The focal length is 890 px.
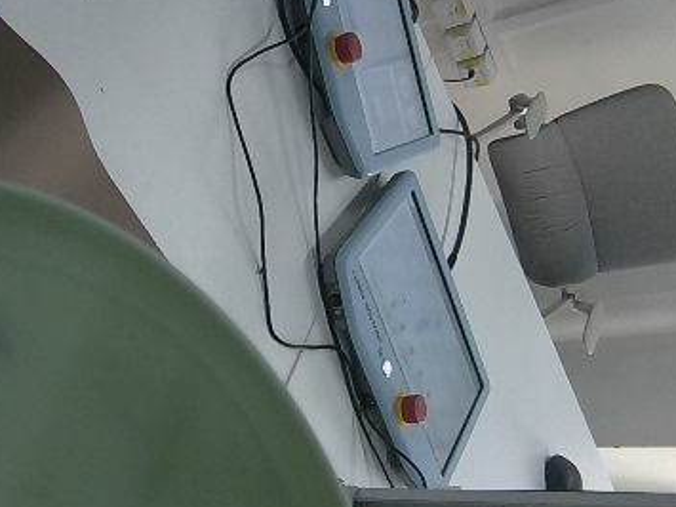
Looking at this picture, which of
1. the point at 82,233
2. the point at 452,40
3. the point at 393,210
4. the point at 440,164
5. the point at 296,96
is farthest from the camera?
the point at 452,40

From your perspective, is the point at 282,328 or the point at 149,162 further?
the point at 282,328

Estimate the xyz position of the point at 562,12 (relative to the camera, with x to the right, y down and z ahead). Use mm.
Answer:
(576, -621, 2353)

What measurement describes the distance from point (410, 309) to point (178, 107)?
355 millimetres

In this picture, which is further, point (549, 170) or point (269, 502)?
point (549, 170)

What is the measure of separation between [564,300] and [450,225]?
1179 mm

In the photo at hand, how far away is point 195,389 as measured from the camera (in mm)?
179

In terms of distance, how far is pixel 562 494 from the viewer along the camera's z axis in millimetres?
517

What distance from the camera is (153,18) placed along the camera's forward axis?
67.4 centimetres

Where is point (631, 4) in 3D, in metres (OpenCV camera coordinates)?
(0.728, -0.620, 2.289)

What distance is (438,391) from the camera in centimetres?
96.2

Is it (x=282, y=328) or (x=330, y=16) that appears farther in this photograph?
(x=330, y=16)

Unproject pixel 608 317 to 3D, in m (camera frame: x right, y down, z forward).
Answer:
(0.790, 0.188, 2.678)

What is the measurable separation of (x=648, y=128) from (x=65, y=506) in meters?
2.003

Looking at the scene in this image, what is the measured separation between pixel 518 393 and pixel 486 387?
214mm

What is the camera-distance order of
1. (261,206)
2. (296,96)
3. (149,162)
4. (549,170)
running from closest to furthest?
(149,162)
(261,206)
(296,96)
(549,170)

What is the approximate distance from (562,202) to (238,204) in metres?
1.529

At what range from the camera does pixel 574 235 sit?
2.169 meters

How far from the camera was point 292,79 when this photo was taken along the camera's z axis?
840 millimetres

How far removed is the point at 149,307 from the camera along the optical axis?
17.4cm

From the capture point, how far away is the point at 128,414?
0.608 feet

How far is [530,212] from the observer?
2171 mm

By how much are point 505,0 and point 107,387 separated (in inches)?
92.29
